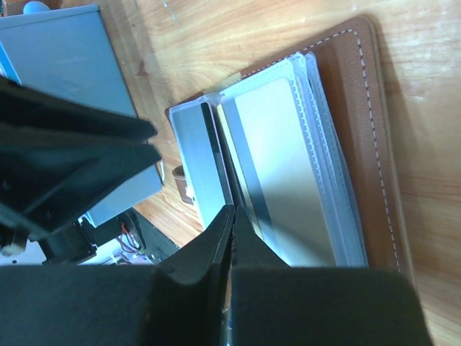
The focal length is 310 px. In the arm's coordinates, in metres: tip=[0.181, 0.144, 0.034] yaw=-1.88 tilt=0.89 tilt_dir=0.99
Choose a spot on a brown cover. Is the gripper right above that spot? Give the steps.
Brown cover: at (344, 47)
Going straight down, the gripper lands at: (269, 191)
Gap right in the picture ≈ 0.031 m
Gap up in the picture ≈ 0.079 m
Picture right, in the arm's axes = (cos(yaw), sin(yaw)) = (cos(-1.88), sin(-1.88)) = (-0.304, -0.953)
Picture up, in the arm's axes = (-sin(yaw), cos(yaw)) = (0.953, -0.304)
Move = gap right × picture right + gap up × picture up = 0.031 × (-0.304, -0.953) + 0.079 × (0.953, -0.304) = (0.066, -0.054) m
Goal = tip + move = (0.181, 0.144) + (0.066, -0.054) = (0.247, 0.090) m
Distance to move = √(0.066² + (-0.054)²) = 0.085 m
Lined up (within 0.02 m)? 0.085 ≥ 0.02, so no
